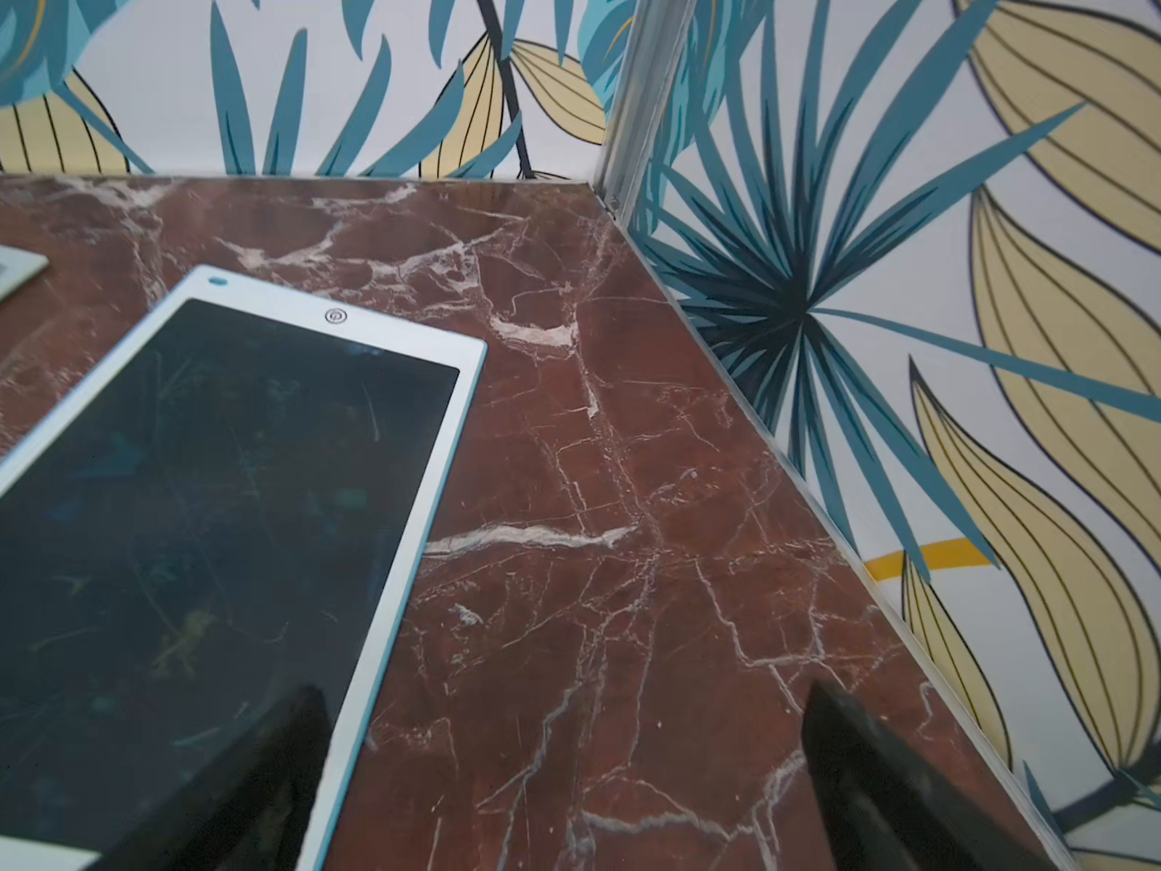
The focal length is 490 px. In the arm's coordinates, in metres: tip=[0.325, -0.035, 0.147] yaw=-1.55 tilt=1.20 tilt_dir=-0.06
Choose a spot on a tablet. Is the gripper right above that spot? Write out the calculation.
Tablet: at (176, 560)
Going straight down, the gripper lands at: (497, 801)
Error right in the picture ≈ -0.148 m
Error up in the picture ≈ 0.074 m
Picture right, in the arm's axes = (cos(yaw), sin(yaw)) = (cos(-1.55), sin(-1.55)) = (0.021, -1.000)
Picture up, in the arm's axes = (-sin(yaw), cos(yaw)) = (1.000, 0.021)
Move = error right × picture right + error up × picture up = -0.148 × (0.021, -1.000) + 0.074 × (1.000, 0.021) = (0.071, 0.150) m
Target = tip + move = (0.325, -0.035) + (0.071, 0.150) = (0.396, 0.115) m
Length of the move = √(0.071² + 0.150²) = 0.166 m
Lined up (within 0.02 m)? 0.166 ≥ 0.02, so no
